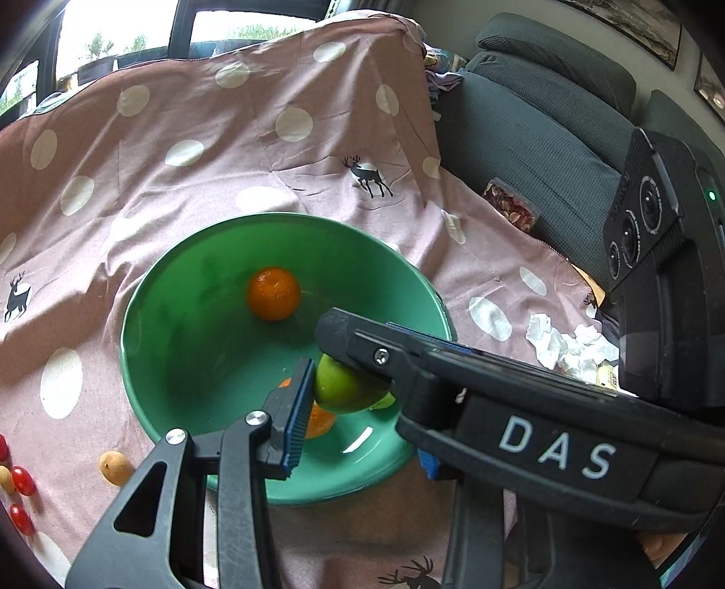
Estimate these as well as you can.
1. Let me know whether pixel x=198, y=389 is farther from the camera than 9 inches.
no
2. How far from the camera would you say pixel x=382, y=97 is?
Somewhere near 43.4 centimetres.
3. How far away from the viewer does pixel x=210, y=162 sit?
Around 35.5 centimetres.
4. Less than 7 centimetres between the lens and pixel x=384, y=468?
no
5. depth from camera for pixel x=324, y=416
The camera is 16.1 centimetres from pixel x=324, y=416.
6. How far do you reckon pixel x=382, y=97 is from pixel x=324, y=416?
I get 53.5 centimetres.
